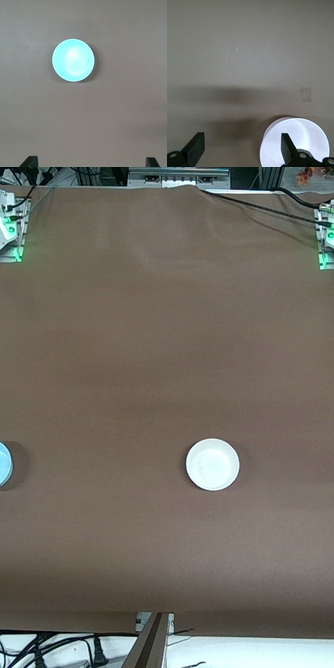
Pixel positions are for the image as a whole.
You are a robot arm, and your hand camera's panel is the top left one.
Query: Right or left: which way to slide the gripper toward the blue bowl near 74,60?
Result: Left
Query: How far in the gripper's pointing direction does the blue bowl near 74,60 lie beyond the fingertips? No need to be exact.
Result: Approximately 41 centimeters
